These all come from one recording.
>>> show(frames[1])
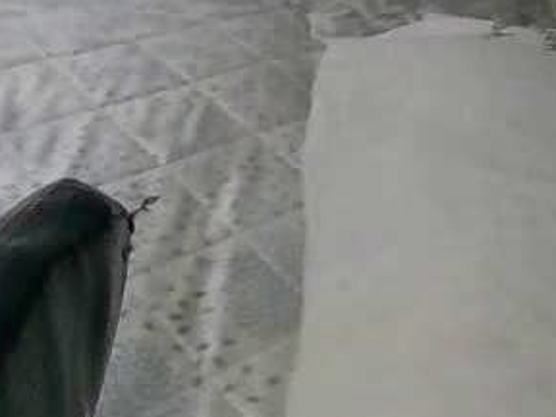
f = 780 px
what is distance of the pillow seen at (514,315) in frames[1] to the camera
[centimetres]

roughly 34.3 centimetres

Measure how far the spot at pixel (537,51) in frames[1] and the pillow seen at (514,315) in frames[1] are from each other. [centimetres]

roughly 29.3 centimetres

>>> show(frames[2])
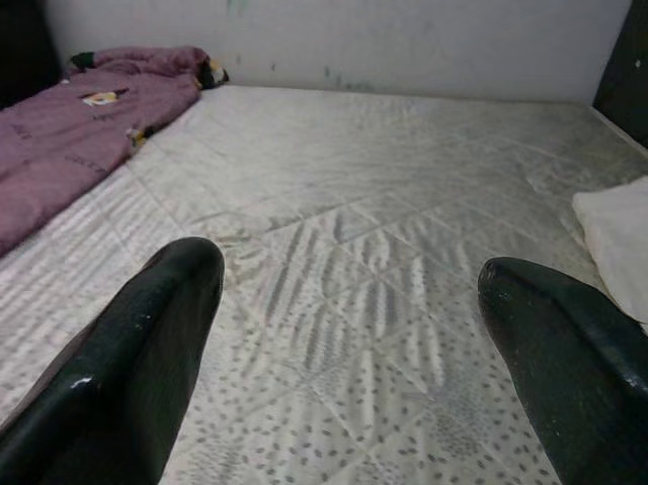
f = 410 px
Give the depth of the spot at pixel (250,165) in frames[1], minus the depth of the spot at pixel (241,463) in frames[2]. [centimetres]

27.7 centimetres

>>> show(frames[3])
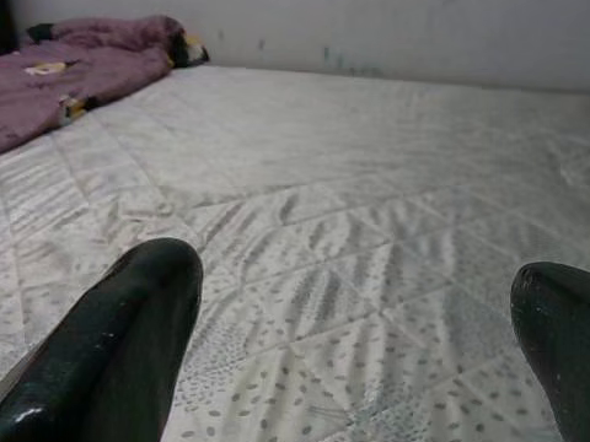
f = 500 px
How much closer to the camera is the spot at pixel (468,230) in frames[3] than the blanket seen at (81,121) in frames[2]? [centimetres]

42.9 centimetres

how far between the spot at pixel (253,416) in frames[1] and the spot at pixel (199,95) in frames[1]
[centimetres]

roughly 35.8 centimetres

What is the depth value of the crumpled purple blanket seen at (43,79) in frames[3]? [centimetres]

roughly 116.4 centimetres

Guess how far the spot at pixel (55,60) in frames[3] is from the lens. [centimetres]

roughly 131.1 centimetres

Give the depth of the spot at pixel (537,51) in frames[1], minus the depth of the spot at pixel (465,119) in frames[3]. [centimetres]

-45.3 centimetres

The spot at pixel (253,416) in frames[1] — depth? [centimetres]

roughly 48.3 centimetres

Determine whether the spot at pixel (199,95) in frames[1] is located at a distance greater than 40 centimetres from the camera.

yes

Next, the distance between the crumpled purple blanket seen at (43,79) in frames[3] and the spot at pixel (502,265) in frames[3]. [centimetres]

roughly 106.9 centimetres

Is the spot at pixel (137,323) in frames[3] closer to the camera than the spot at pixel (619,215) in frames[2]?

yes

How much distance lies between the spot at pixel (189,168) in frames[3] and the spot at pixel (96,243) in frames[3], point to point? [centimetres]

roughly 23.4 centimetres

